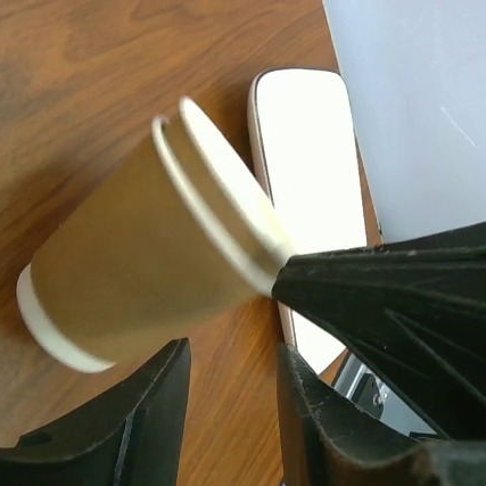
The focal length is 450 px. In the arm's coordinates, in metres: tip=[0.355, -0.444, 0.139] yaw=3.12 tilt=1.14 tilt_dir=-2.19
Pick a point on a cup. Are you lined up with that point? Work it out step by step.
Cup: pixel (174, 241)
Going straight down, the gripper lands at: (138, 337)
Gap right in the image: about -0.013 m, after correcting for the viewing angle (in raw pixels, the point is right of the landing spot)
Gap up in the image: about 0.036 m
Image right, in the arm's axes = (cos(yaw), sin(yaw)) = (cos(3.12), sin(3.12)) = (-1.000, 0.022)
Image up, in the arm's axes = (-sin(yaw), cos(yaw)) = (-0.022, -1.000)
Move = gap right * image right + gap up * image up = -0.013 * (-1.000, 0.022) + 0.036 * (-0.022, -1.000) = (0.012, -0.036) m
Goal = tip + move = (0.355, -0.444) + (0.012, -0.036) = (0.367, -0.480) m
Length of the move = sqrt(0.012^2 + (-0.036)^2) = 0.038 m
Lined up (within 0.02 m)? 0.038 >= 0.02, so no
